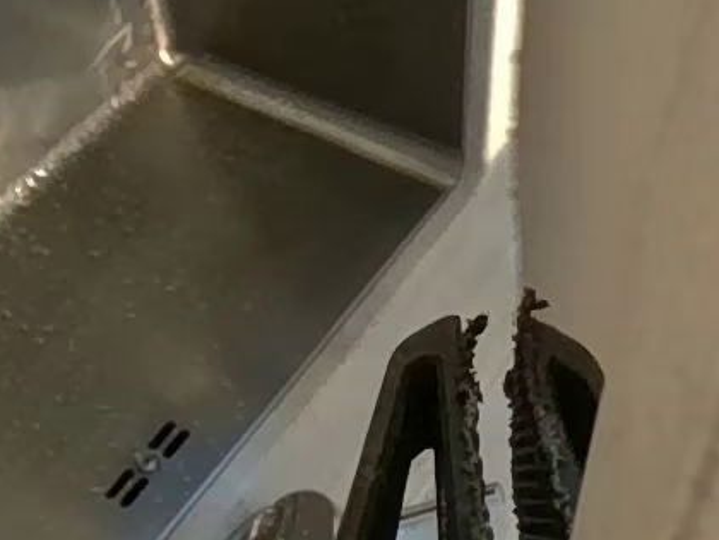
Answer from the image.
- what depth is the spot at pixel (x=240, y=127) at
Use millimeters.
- The spot at pixel (x=240, y=127) sits about 677 millimeters away.
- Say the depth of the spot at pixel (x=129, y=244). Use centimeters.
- It's roughly 61.6 centimeters from the lens.
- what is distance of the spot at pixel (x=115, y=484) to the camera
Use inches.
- That's 20.5 inches.
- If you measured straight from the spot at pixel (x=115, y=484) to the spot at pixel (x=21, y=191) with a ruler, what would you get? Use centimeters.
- roughly 19.4 centimeters
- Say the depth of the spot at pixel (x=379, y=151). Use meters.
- Approximately 0.659 meters.
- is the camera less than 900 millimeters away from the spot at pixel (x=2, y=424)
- Yes
